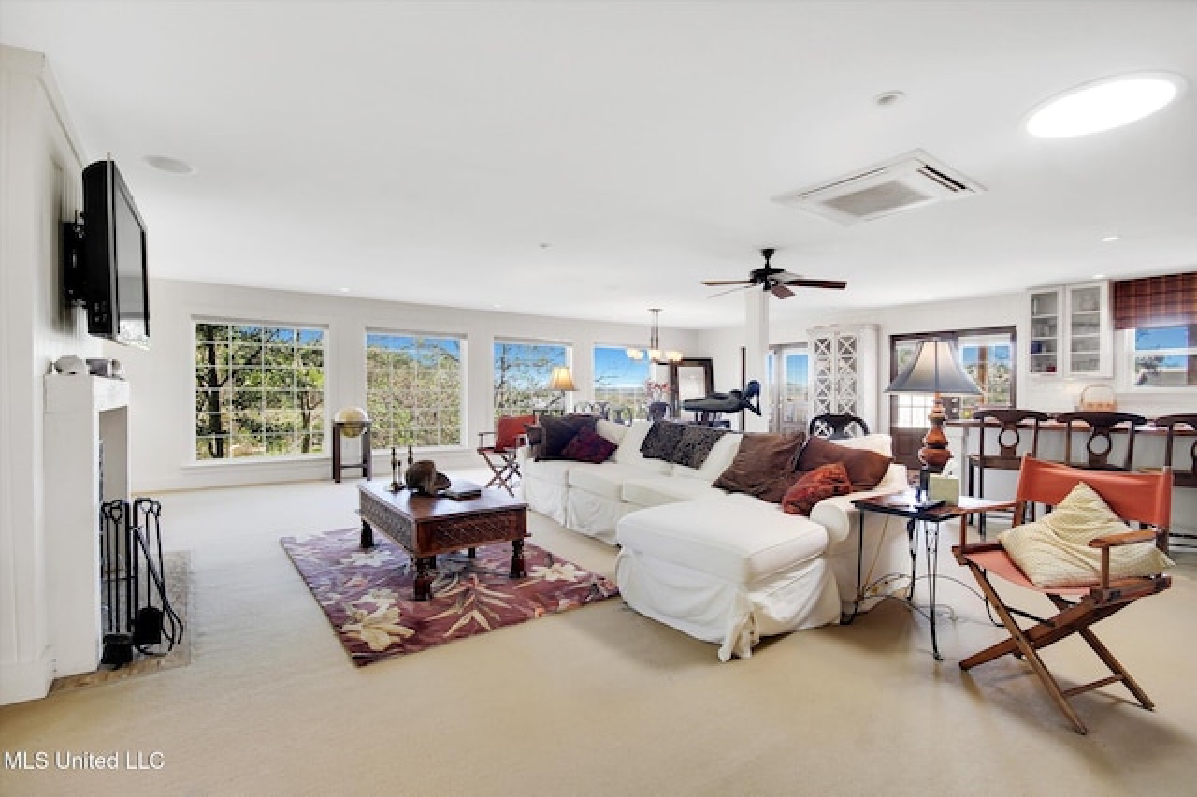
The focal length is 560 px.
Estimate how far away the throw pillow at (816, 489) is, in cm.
306.1
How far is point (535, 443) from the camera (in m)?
5.27
